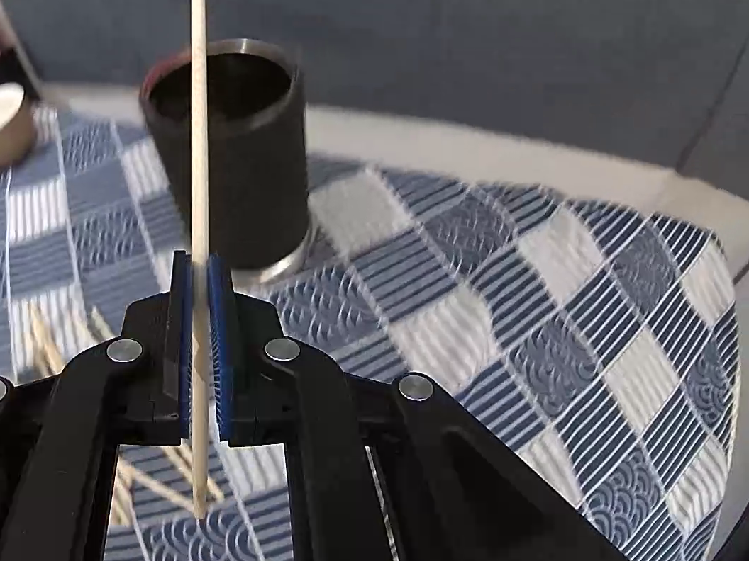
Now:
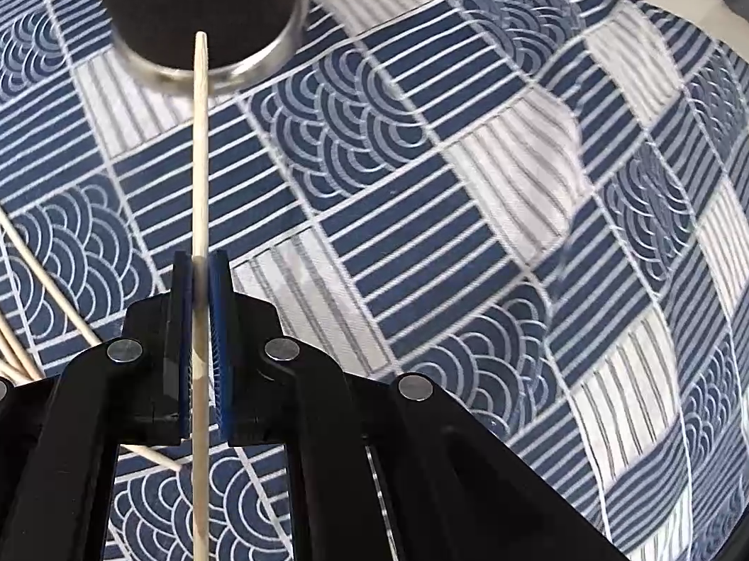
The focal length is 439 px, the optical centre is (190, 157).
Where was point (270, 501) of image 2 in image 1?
[258, 539]
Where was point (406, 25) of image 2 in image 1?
[380, 246]
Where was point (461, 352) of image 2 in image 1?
hidden
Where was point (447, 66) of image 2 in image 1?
[402, 273]
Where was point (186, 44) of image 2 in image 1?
[234, 258]
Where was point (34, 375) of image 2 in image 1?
hidden
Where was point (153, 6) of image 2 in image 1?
[218, 236]
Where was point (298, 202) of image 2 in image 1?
hidden
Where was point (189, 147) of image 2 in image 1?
hidden
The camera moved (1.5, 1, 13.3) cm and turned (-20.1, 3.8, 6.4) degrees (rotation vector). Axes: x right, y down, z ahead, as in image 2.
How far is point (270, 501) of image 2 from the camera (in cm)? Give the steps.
Same point in image 1: (258, 539)
Lens distortion: too large to triangulate
Depth ≈ 14.1 cm
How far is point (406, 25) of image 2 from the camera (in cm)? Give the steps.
Same point in image 1: (380, 246)
Lens distortion: too large to triangulate
Depth ≈ 21.8 cm
